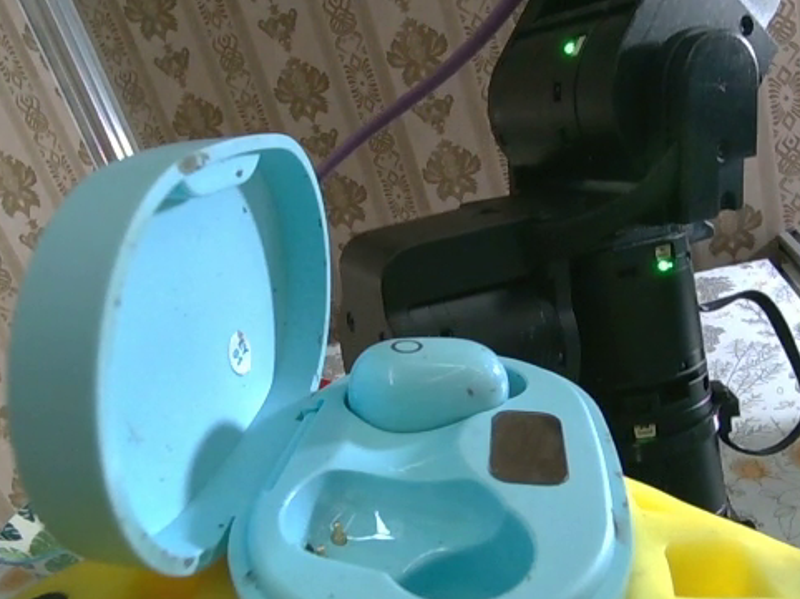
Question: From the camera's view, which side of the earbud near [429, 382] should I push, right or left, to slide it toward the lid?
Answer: Right.

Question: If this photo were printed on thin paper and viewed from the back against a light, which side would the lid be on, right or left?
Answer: Right.

